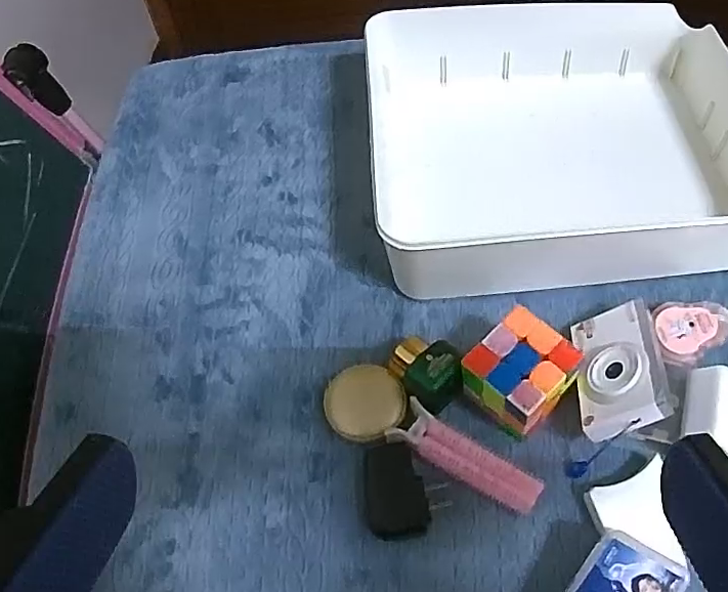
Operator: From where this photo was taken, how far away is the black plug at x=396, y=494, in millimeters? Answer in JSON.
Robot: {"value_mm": 366}
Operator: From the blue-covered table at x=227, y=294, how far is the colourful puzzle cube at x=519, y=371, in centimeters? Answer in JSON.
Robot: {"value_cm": 22.6}
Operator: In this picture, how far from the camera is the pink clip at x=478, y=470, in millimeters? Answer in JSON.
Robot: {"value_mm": 368}
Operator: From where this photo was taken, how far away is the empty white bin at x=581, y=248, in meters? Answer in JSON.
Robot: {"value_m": 0.387}
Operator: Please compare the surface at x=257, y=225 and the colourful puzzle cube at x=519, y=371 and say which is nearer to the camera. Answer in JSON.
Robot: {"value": "colourful puzzle cube at x=519, y=371"}
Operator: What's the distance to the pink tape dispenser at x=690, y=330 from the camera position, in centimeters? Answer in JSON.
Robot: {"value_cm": 40.2}
